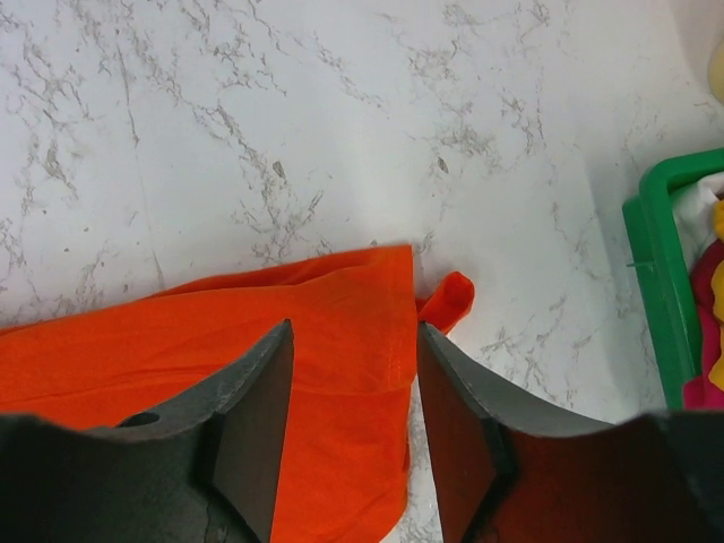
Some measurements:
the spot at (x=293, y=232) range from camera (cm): 34.6
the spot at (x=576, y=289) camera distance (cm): 33.2
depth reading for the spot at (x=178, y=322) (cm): 32.5
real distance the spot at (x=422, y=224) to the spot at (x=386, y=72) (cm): 12.5
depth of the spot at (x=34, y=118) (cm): 36.3
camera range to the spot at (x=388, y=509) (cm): 32.4
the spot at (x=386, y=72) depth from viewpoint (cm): 34.9
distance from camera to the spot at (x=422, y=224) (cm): 34.1
